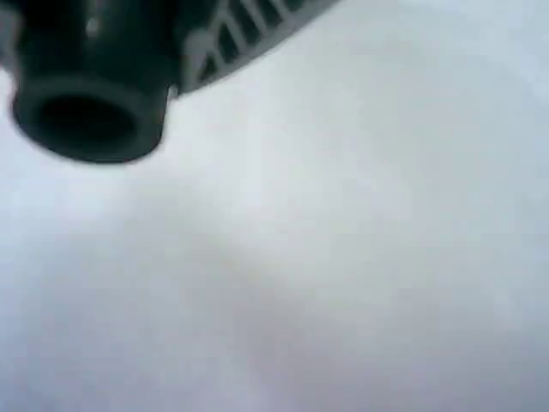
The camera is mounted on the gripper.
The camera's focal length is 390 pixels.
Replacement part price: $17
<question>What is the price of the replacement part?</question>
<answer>$17</answer>
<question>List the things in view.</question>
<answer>dark hollow tube, slotted grey part, pale background</answer>
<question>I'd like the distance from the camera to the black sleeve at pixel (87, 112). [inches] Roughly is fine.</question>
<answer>around 3 inches</answer>
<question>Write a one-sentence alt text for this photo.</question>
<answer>Dark gripper parts poke in from the top edge over a blurry, pale, empty-looking background.</answer>
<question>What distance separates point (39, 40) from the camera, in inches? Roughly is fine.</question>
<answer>around 3 inches</answer>
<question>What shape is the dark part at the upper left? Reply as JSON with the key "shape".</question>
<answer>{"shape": "cylinder"}</answer>
